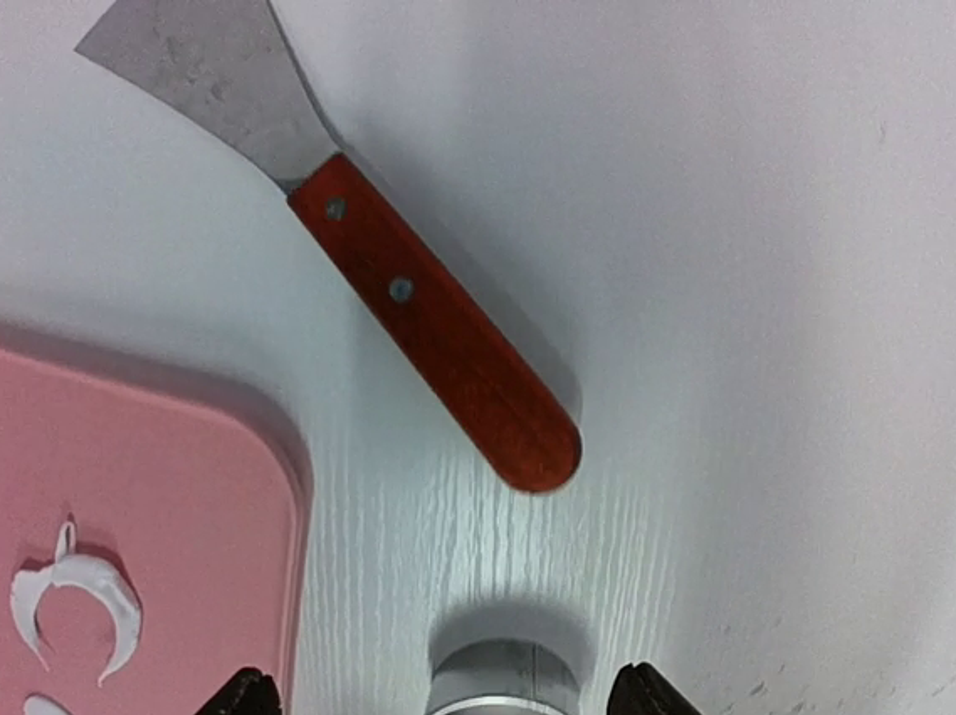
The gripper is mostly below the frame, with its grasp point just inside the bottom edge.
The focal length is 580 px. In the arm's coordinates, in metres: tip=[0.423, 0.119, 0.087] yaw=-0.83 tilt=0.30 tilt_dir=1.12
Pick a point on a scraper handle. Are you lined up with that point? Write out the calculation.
Scraper handle: at (486, 385)
Where the gripper would land: (488, 513)
Gap right in the picture ~ 0.001 m
Gap up in the picture ~ 0.044 m
Picture right, in the arm's axes = (cos(yaw), sin(yaw)) = (cos(-0.83), sin(-0.83)) = (0.675, -0.738)
Picture up, in the arm's axes = (-sin(yaw), cos(yaw)) = (0.738, 0.675)
Move = gap right * picture right + gap up * picture up = 0.001 * (0.675, -0.738) + 0.044 * (0.738, 0.675) = (0.033, 0.029) m
Goal = tip + move = (0.423, 0.119) + (0.033, 0.029) = (0.456, 0.148) m
Length of the move = sqrt(0.033**2 + 0.029**2) = 0.044 m
Lined up (within 0.02 m)? 0.044 >= 0.02, so no
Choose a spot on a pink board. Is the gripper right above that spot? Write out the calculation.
Pink board: at (177, 494)
Where the gripper would land: (488, 513)
Gap right in the picture ~ -0.112 m
Gap up in the picture ~ 0.001 m
Picture right, in the arm's axes = (cos(yaw), sin(yaw)) = (cos(-0.83), sin(-0.83)) = (0.675, -0.738)
Picture up, in the arm's axes = (-sin(yaw), cos(yaw)) = (0.738, 0.675)
Move = gap right * picture right + gap up * picture up = -0.112 * (0.675, -0.738) + 0.001 * (0.738, 0.675) = (-0.075, 0.083) m
Goal = tip + move = (0.423, 0.119) + (-0.075, 0.083) = (0.348, 0.202) m
Length of the move = sqrt((-0.075)**2 + 0.083**2) = 0.112 m
Lined up (within 0.02 m)? 0.112 >= 0.02, so no
